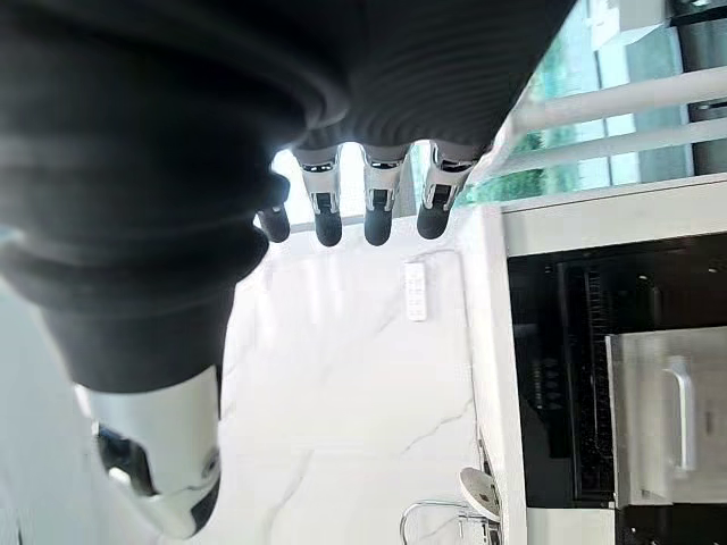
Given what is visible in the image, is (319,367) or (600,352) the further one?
(319,367)

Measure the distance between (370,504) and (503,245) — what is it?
26.38 inches

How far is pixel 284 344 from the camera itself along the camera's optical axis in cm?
90.4

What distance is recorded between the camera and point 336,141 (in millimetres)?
87

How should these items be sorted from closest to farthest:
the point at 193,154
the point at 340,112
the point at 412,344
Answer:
1. the point at 193,154
2. the point at 340,112
3. the point at 412,344

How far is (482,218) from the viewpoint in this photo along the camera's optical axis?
526 mm

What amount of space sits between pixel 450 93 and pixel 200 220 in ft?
0.185

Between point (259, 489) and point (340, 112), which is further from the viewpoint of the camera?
point (259, 489)

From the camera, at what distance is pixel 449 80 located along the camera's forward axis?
0.069 meters

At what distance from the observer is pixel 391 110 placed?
0.248 feet

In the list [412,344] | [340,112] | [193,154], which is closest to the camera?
[193,154]

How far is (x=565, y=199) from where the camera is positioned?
0.502m

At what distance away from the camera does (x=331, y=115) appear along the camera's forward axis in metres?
0.069

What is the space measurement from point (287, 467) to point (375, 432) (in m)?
0.244

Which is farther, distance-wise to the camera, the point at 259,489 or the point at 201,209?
the point at 259,489

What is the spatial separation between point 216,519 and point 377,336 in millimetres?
645

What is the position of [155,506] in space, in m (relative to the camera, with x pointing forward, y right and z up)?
(0.075, -0.039, -0.045)

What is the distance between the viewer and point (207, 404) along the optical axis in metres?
0.070

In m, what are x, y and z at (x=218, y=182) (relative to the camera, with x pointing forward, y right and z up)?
(0.051, -0.018, 0.016)

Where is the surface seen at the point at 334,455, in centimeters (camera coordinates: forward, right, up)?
(86.2, -2.5, -39.6)

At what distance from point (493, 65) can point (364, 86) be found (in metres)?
0.024

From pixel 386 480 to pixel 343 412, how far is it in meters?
0.180

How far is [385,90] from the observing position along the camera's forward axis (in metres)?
0.069
